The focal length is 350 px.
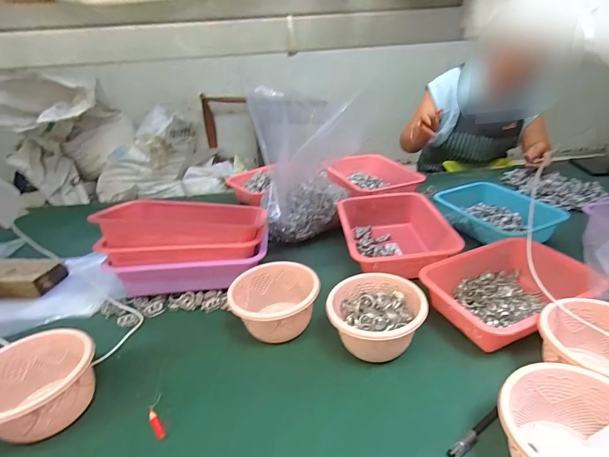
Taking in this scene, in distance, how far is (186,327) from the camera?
0.664m

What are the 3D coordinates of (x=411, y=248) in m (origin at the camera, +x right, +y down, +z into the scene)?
(0.258, 0.050, 0.811)

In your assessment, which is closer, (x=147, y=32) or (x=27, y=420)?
(x=147, y=32)

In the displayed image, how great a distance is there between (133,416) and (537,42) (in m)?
1.316

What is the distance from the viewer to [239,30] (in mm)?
376

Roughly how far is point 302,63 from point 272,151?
1.134 m

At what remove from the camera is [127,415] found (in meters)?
0.495

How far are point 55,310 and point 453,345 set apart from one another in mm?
839

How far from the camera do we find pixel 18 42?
384mm

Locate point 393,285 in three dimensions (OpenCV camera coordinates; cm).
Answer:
(15.4, 9.9, 58.1)

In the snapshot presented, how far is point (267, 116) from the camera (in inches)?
34.24

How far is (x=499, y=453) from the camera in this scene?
0.376m

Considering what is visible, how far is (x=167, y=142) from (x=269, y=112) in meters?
1.210

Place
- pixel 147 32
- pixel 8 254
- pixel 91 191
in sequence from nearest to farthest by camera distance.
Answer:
pixel 147 32 < pixel 8 254 < pixel 91 191

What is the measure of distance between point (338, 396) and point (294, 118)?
641 millimetres

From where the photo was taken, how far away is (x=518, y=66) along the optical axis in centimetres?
106.9

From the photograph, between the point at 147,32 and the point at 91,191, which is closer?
the point at 147,32

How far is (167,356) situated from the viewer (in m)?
0.610

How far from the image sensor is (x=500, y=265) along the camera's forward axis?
662 mm

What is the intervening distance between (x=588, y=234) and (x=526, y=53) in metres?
0.811

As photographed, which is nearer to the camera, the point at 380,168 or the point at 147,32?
the point at 147,32

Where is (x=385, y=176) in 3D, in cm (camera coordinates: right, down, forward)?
(28.7, -17.8, 121.1)

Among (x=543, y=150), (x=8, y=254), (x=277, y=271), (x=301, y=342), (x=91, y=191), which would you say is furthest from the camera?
(x=91, y=191)
